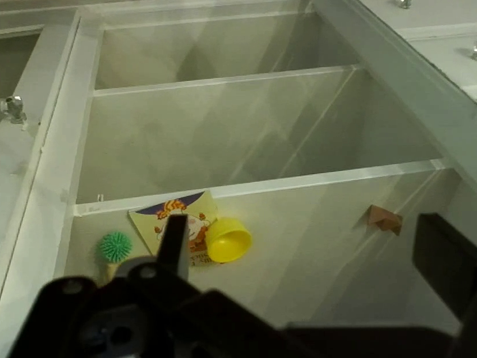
By true physical size, the smaller of the spiky green ball and the yellow bowl at (x=228, y=239) is the spiky green ball.
Relative to the spiky green ball, the yellow bowl at (x=228, y=239) is on the right in the image.
